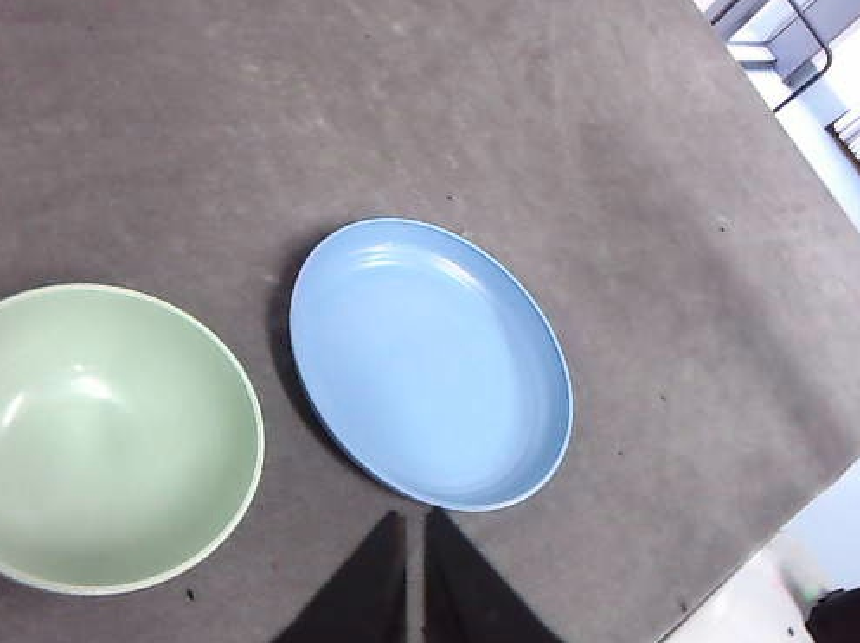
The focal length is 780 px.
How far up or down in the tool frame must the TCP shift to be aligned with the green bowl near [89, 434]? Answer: The gripper's vertical error to the green bowl near [89, 434], expressed in its own frame, is 9.9 centimetres down.
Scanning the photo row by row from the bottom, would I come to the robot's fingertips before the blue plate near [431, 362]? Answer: Yes.
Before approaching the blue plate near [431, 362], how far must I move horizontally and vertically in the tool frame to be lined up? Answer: It's 0.9 centimetres to the right and 11.4 centimetres down in the gripper's frame.
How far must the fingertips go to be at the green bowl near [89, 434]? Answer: The gap is 29.4 centimetres.
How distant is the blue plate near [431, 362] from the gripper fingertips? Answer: That's about 37.6 centimetres.
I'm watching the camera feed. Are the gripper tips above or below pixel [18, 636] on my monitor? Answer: In the photo, the gripper tips are above pixel [18, 636].
